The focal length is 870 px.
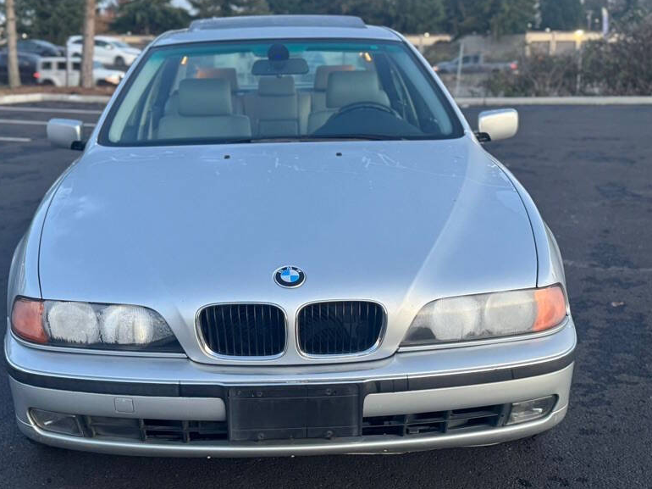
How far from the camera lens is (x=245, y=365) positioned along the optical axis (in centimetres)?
251

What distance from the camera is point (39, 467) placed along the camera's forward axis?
3074mm

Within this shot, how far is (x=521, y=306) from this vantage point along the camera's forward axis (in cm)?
268

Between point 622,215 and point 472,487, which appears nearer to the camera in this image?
point 472,487

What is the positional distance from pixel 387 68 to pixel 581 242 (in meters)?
2.55

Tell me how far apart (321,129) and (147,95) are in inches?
37.0

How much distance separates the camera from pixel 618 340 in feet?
14.3

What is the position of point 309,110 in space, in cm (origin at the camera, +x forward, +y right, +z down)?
(420, -8, -64)

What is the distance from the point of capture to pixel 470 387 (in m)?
2.55

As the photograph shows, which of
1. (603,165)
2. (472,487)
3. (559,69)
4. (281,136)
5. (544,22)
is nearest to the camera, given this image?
(472,487)

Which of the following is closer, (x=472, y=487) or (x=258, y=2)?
(x=472, y=487)

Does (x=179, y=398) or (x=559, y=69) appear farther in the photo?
(x=559, y=69)

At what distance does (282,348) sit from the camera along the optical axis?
99.6 inches

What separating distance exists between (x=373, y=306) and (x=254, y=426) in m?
0.49

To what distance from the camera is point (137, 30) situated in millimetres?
59749

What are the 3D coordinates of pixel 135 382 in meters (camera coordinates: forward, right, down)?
(2.50, -0.55, 0.40)

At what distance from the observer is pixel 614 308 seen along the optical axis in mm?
4849

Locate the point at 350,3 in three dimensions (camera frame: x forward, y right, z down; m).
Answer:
(61.37, 1.72, -16.76)

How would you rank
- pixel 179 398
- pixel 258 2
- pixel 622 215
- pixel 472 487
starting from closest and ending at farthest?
pixel 179 398 < pixel 472 487 < pixel 622 215 < pixel 258 2

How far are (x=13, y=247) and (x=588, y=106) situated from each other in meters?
14.5

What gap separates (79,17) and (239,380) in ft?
163

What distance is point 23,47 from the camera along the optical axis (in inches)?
1334

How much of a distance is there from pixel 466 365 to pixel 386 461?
2.44 feet
